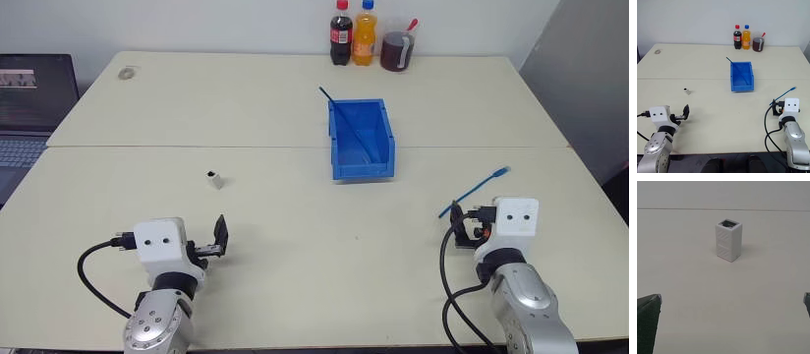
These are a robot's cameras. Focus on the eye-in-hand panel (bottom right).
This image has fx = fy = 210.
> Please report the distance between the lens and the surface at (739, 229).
approximately 21.0 cm
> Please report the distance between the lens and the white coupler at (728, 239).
approximately 20.8 cm
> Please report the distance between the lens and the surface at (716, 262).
approximately 22.4 cm
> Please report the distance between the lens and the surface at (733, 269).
approximately 21.5 cm
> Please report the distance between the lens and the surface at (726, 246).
approximately 21.5 cm
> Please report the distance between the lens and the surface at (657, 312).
approximately 9.5 cm
